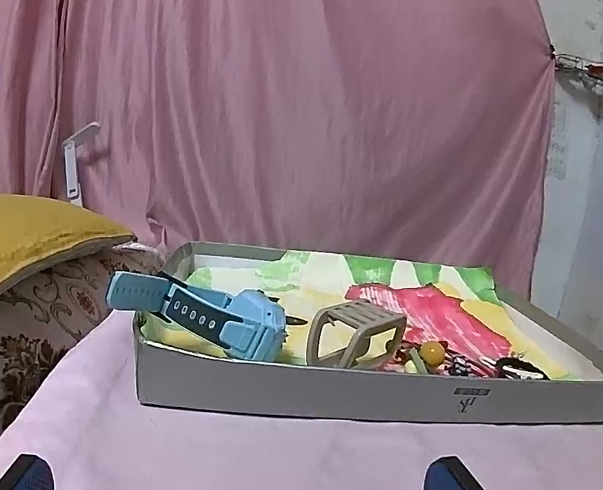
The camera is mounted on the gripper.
the yellow bead at pixel (433, 352) depth from viewpoint (m): 0.28
estimated depth of the pink curtain at pixel (218, 44) (m): 1.26
shallower of the spot at (437, 36) and the shallow grey box at pixel (378, 398): shallow grey box at pixel (378, 398)
the light-blue watch at pixel (211, 318) distance to camera (m): 0.23
distance camera to the spot at (345, 43) (m): 1.25
